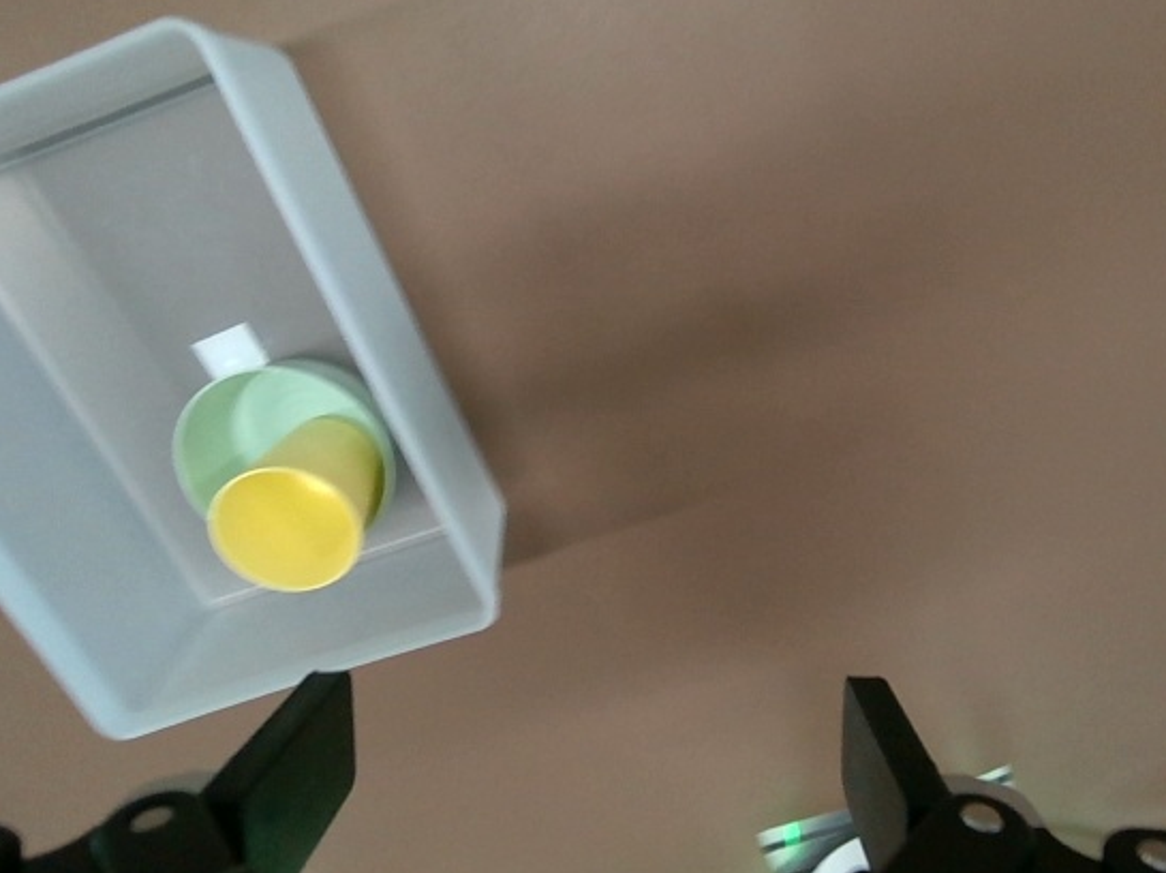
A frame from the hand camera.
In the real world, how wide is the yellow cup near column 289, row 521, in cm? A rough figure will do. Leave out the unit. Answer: 10
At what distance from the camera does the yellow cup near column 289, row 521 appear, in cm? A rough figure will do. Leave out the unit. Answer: 44
